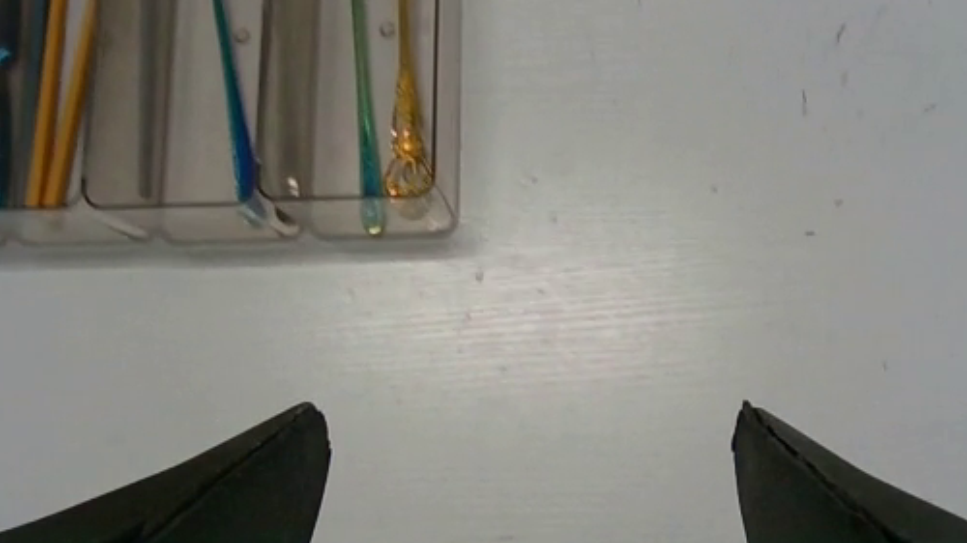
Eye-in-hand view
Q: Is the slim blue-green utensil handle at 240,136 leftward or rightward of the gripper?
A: left
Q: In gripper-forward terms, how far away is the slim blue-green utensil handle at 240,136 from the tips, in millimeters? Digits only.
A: 249
